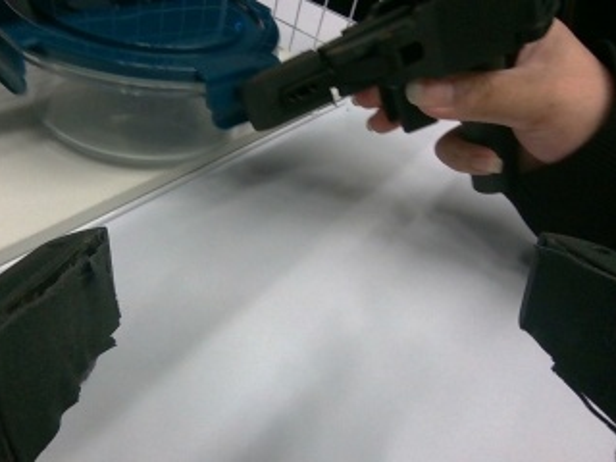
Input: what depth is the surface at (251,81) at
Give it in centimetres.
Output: 19.1 centimetres
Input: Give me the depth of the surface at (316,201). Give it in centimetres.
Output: 27.2 centimetres
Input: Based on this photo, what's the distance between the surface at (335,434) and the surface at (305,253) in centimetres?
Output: 9.8 centimetres
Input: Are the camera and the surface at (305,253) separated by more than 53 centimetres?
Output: nope
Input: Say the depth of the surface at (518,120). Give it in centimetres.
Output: 20.2 centimetres
